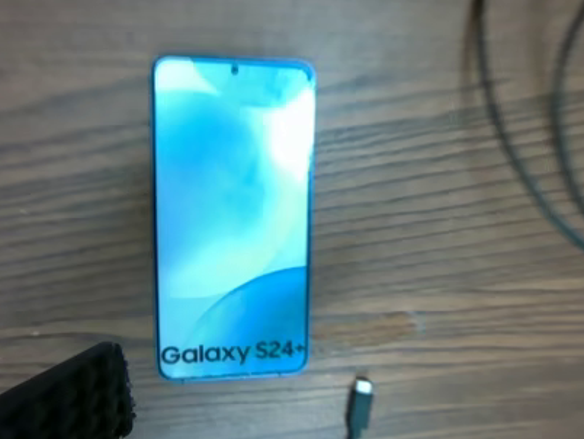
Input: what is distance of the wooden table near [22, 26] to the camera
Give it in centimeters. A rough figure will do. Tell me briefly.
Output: The wooden table near [22, 26] lies at roughly 21 cm from the camera.
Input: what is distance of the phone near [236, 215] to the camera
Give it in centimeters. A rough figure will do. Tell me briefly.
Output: The phone near [236, 215] lies at roughly 23 cm from the camera.
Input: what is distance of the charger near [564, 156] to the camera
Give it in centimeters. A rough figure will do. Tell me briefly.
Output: The charger near [564, 156] lies at roughly 28 cm from the camera.
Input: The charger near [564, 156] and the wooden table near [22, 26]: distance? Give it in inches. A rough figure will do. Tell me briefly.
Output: The distance of the charger near [564, 156] from the wooden table near [22, 26] is about 11 in.
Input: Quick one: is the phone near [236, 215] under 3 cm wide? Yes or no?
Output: no
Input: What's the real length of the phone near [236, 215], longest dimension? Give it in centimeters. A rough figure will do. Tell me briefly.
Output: The estimated length of the phone near [236, 215] is 16 cm.
